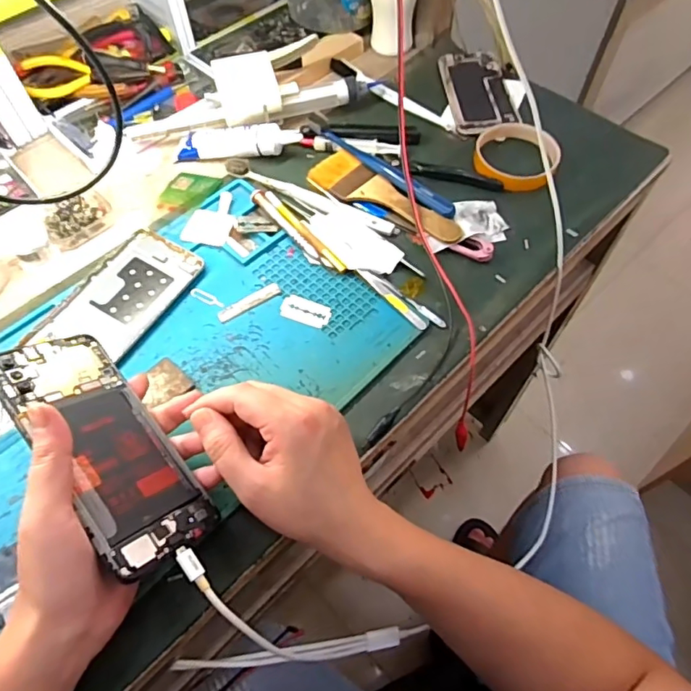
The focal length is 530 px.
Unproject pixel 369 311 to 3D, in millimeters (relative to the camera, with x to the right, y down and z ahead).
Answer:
(20, -29, 448)

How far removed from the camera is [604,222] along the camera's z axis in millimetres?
505

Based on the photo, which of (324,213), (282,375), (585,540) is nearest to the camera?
(282,375)

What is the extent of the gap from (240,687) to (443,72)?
0.738 metres

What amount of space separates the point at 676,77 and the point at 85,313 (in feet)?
7.354

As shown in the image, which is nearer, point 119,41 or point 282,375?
point 282,375

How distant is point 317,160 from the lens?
544 mm

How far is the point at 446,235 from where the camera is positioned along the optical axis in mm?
475

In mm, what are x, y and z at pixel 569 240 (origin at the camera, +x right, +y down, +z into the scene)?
(203, -95, 480)

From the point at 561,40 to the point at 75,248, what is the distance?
1009 mm

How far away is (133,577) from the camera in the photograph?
284mm

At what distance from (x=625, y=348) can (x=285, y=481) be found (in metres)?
1.148

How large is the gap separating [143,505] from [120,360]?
0.503 feet

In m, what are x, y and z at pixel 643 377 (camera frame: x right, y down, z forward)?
(0.695, 0.073, 1.238)

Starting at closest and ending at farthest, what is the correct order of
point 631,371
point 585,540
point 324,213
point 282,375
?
point 282,375 < point 324,213 < point 585,540 < point 631,371

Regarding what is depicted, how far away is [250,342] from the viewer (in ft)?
1.423

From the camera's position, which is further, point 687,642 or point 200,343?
point 687,642

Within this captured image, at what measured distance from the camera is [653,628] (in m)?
0.550

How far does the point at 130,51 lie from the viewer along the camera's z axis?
0.631m

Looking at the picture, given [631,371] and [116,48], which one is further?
[631,371]

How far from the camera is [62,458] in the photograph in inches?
11.15

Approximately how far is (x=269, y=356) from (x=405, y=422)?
12.0 cm

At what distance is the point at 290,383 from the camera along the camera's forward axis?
0.413m
